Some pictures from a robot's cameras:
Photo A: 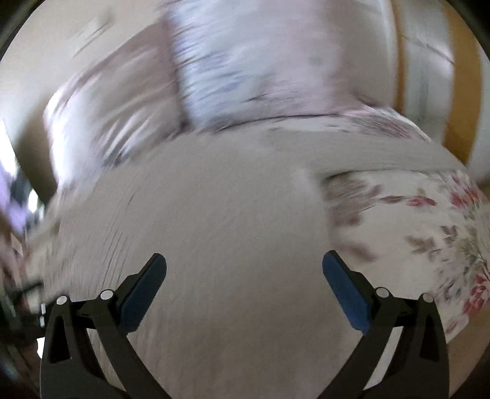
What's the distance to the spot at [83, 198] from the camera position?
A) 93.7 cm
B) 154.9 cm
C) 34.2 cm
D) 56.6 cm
C) 34.2 cm
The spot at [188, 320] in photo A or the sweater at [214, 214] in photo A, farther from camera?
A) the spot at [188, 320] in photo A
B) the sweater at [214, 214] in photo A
B) the sweater at [214, 214] in photo A
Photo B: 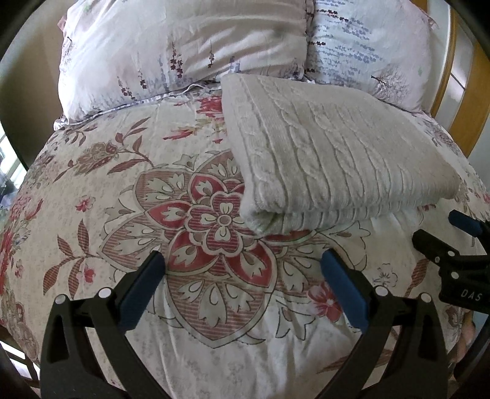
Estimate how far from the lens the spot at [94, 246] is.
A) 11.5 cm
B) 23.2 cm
A) 11.5 cm
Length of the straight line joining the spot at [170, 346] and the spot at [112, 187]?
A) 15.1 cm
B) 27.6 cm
A) 15.1 cm
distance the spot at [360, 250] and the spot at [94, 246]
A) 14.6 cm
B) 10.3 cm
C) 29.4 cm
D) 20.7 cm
D) 20.7 cm
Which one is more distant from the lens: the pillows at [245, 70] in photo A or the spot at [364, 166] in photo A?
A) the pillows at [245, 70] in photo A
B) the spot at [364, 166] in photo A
A) the pillows at [245, 70] in photo A
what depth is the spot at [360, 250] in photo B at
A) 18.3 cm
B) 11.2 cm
B) 11.2 cm
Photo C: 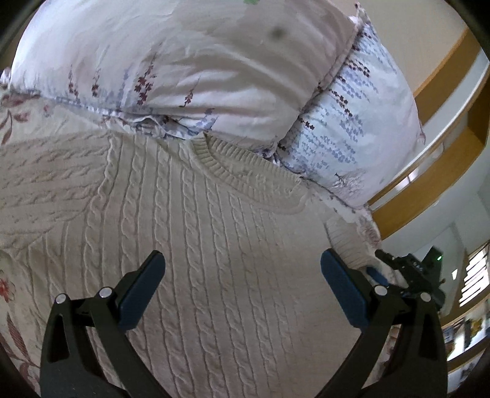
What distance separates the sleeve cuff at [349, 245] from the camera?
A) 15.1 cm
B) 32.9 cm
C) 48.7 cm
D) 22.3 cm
B) 32.9 cm
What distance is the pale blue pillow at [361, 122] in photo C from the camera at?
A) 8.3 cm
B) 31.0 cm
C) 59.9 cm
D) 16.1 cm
B) 31.0 cm
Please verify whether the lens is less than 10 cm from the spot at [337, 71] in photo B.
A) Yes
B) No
B) No
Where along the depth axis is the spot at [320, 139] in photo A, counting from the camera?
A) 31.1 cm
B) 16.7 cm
A) 31.1 cm
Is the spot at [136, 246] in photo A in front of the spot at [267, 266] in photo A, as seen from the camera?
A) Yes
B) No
B) No
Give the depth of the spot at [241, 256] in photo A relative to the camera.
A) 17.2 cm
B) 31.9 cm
A) 17.2 cm
